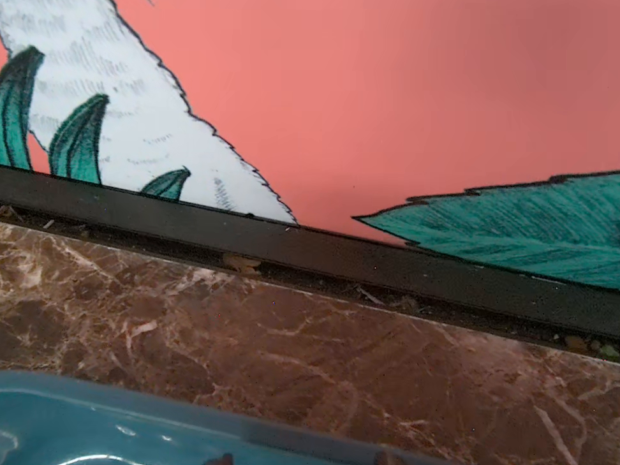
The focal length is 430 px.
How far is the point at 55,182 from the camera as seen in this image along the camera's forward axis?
246 mm

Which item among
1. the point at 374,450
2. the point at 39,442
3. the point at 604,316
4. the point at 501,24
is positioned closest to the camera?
the point at 374,450

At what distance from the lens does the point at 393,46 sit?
141mm

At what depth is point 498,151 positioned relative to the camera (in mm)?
166

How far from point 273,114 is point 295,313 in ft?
0.26

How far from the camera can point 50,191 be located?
243 millimetres

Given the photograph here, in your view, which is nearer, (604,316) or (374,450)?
(374,450)

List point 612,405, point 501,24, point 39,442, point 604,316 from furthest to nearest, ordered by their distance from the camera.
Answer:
point 604,316, point 612,405, point 39,442, point 501,24

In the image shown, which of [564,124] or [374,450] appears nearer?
[374,450]

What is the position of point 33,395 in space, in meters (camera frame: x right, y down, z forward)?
(-0.075, 0.041, 0.113)

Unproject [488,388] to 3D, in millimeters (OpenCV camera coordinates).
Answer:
(72, 59, 176)

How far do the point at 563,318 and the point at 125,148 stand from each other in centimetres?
23.0

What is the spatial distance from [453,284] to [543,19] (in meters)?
0.12

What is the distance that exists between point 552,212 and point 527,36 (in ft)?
0.27

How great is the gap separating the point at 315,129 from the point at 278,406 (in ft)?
0.35

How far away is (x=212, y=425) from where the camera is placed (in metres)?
0.11

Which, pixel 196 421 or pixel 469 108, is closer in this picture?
pixel 196 421

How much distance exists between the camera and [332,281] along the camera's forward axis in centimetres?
22.1

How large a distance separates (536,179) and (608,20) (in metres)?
0.06

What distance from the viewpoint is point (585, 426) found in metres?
0.17

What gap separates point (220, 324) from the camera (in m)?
0.19

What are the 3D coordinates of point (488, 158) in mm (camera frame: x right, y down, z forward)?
(69, -27, 170)

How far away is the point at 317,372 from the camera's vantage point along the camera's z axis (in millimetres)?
179
